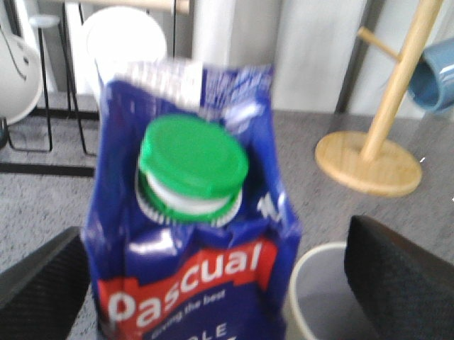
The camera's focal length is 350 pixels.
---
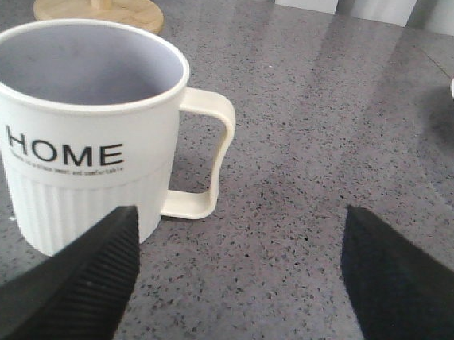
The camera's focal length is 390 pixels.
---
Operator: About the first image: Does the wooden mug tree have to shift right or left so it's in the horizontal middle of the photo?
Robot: left
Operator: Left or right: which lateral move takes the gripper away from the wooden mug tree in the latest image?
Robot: right
